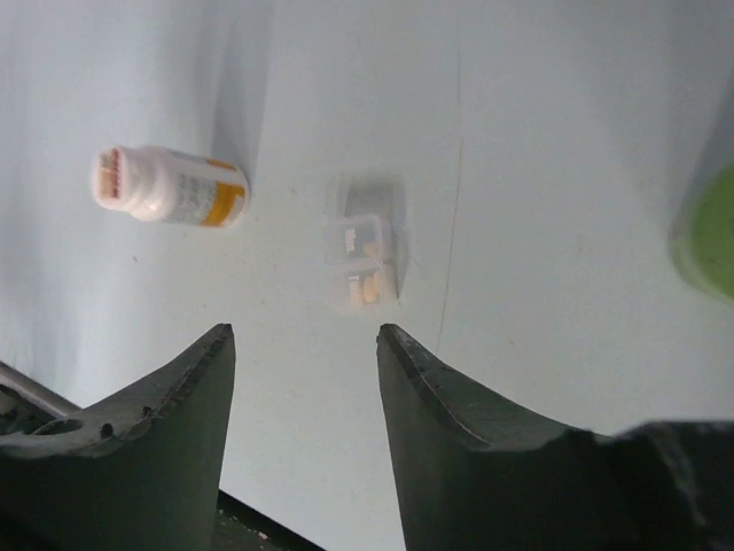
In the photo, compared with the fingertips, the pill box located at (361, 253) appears higher.
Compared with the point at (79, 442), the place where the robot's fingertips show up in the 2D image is higher.
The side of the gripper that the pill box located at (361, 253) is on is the right.
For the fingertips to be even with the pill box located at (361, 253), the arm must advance 136 millimetres.
